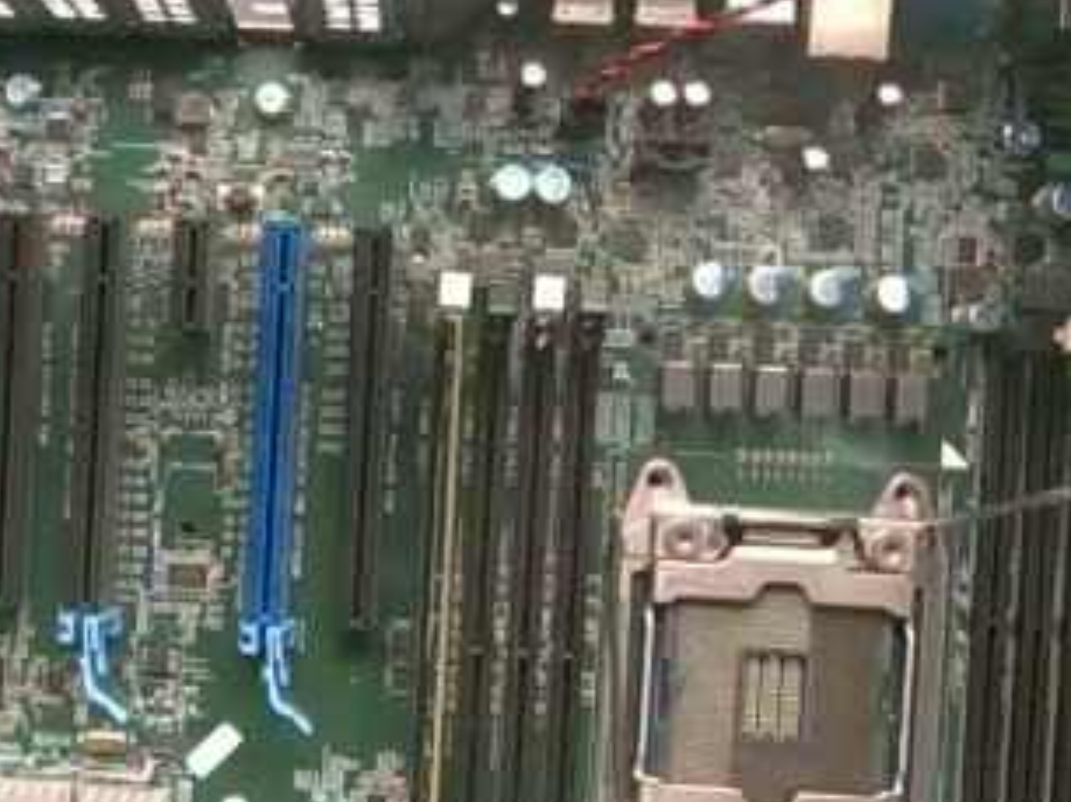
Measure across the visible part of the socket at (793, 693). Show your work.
Actual size ≈ 7.7 cm
Edge pixels: (599, 683), (938, 702)
Apparent size = √((938 − 599)² + (702 − 683)²) = 340 px
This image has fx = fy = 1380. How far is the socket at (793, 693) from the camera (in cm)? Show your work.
Depth = focal length × actual size / apparent size = 1380 × 7.7 / 340 = 31.3 cm
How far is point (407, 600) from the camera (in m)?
0.317
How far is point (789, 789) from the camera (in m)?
0.311
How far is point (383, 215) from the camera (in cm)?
31.8
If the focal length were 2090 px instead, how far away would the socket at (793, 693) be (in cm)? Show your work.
Depth = focal length × actual size / apparent size = 2090 × 7.7 / 340 = 47.3 cm
